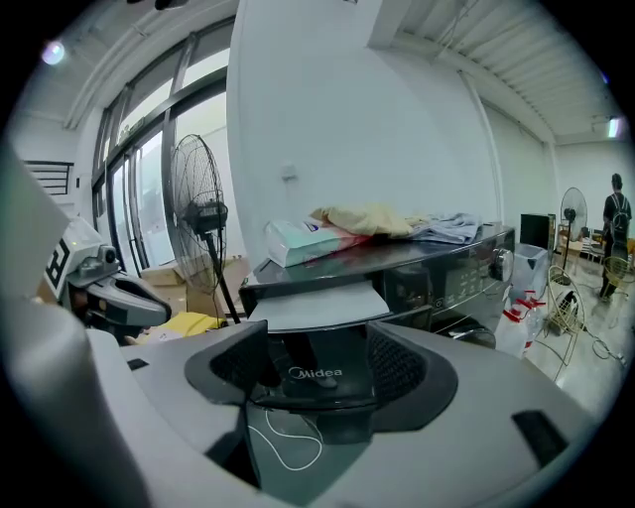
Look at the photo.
**Question:** Give me the range from the camera to the washing machine at (446,274). [inches] Leave out the unit.
**Answer:** 7.2

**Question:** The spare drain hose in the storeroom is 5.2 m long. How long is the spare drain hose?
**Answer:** The spare drain hose is 5.2 m long.

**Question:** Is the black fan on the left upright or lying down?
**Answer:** The black fan is upright.

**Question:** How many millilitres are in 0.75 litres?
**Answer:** 750 millilitres

**Question:** Tell me if the spot at (438,279) is nearer to the camera than 2.9 in. Yes or no?
**Answer:** no

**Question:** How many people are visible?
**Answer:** There is one person visible.

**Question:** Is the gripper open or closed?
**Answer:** Open

**Question:** Give the 3D distance separating the spot at (438,279) and the washing machine at (446,274). [inches] Leave out the unit.
**Answer:** 0.7

**Question:** Please determine how far apart the spot at (443,260) and the spot at (429,207) are. [inches] Leave out the unit.
**Answer:** 39.1

